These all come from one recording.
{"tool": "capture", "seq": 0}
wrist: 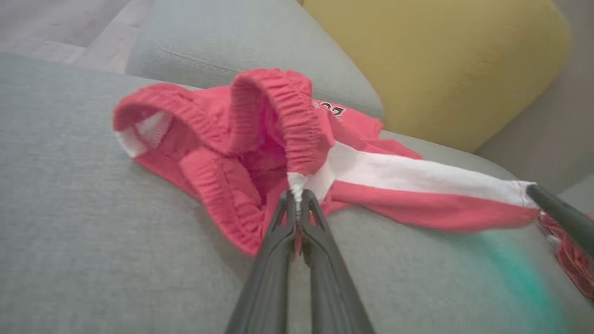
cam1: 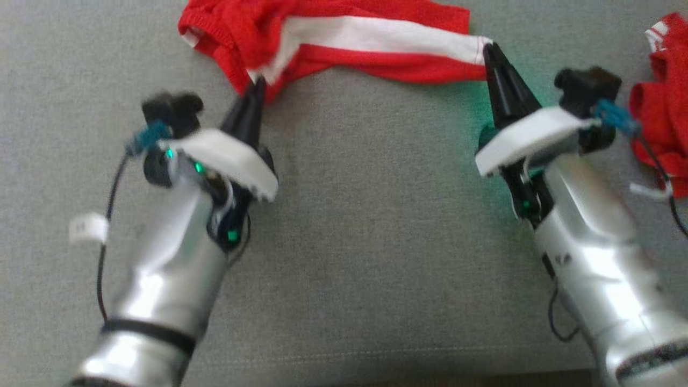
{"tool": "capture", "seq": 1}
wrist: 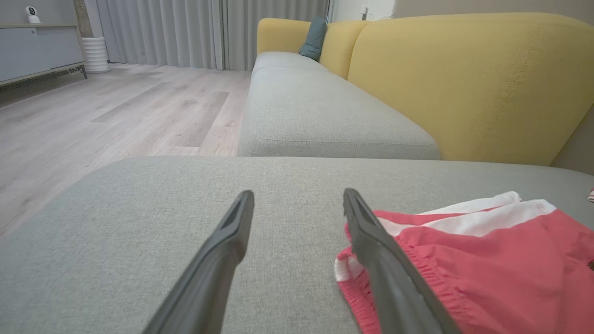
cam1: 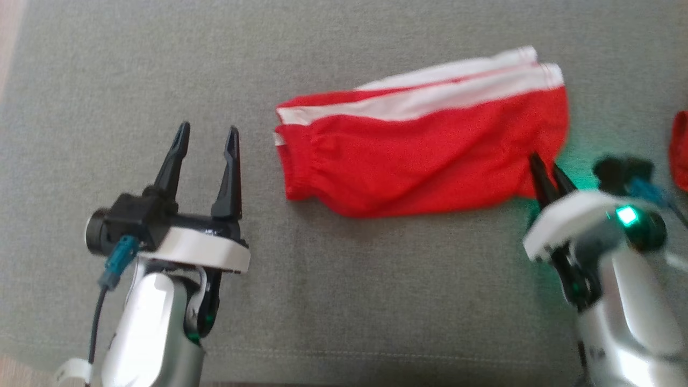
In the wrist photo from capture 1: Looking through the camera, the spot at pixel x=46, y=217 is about 24.4 cm away.
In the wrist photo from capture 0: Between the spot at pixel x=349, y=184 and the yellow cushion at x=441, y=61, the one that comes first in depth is the spot at pixel x=349, y=184.
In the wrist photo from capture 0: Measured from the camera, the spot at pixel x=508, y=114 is 57.2 cm away.
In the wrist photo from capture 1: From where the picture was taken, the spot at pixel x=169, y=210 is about 25.8 cm away.
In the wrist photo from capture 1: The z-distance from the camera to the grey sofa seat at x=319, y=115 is 63.9 cm.
